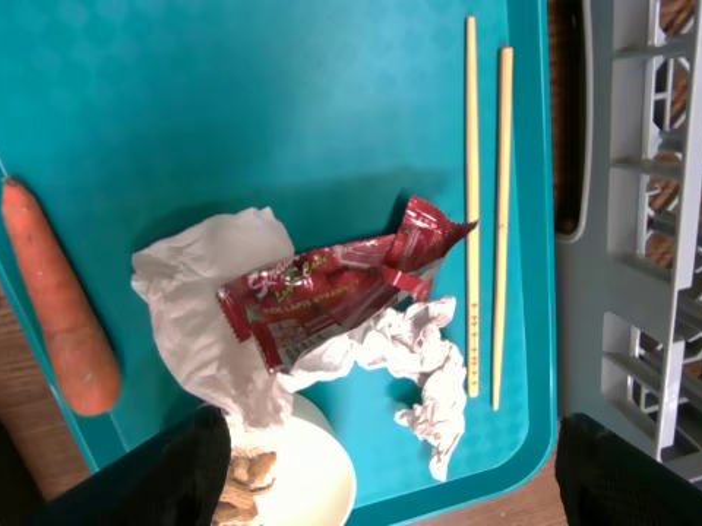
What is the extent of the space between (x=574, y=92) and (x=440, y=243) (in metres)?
0.12

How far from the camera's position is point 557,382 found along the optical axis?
0.33m

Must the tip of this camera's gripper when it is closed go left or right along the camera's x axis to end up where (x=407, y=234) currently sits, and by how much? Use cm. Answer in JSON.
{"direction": "right", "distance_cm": 2.4}

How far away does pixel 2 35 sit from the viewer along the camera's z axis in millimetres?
232

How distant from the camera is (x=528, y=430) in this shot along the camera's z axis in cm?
35.0

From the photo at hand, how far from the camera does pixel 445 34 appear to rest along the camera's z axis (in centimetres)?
25.1

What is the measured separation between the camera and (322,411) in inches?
12.53

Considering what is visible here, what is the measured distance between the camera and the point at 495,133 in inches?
10.66

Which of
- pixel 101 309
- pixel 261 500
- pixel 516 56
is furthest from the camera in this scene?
pixel 261 500

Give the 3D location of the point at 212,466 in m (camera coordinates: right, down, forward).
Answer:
(-0.027, 0.040, 0.095)

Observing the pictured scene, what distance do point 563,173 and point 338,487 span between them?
24.1 cm

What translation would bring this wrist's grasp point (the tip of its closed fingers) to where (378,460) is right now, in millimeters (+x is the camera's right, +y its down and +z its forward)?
(12, 108, 244)

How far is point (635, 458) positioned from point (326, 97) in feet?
0.75

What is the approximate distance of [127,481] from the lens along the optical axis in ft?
0.22

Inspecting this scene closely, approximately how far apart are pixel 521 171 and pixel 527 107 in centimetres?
3.8

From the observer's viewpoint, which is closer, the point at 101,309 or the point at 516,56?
the point at 516,56

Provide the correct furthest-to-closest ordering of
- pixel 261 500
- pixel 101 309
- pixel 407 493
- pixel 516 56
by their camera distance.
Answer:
pixel 407 493
pixel 261 500
pixel 101 309
pixel 516 56

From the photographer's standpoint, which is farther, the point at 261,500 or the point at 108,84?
the point at 261,500

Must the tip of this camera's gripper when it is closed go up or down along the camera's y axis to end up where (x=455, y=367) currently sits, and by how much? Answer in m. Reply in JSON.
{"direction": "down", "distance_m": 0.033}

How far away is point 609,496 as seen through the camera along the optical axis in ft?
0.24

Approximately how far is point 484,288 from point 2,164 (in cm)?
27.2

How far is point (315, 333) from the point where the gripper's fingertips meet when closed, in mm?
142

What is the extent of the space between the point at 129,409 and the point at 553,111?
0.31 m

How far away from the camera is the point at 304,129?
0.26m

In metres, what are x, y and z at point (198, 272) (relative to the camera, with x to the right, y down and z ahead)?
(-0.079, 0.005, 0.258)

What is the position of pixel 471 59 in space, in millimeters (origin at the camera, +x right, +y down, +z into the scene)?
(66, -111, 253)

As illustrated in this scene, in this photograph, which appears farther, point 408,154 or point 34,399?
point 34,399
